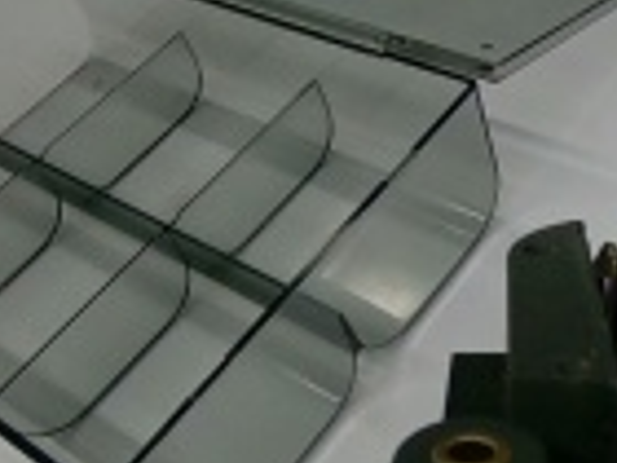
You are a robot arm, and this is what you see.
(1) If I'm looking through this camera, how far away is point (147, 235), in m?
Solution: Roughly 0.275 m
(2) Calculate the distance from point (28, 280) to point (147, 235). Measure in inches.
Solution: Roughly 1.8 in
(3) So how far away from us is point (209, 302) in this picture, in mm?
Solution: Roughly 267 mm
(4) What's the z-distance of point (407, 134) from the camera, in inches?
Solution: Roughly 10.4 in
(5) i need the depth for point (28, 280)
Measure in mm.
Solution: Roughly 301 mm
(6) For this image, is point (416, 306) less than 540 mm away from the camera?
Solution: Yes
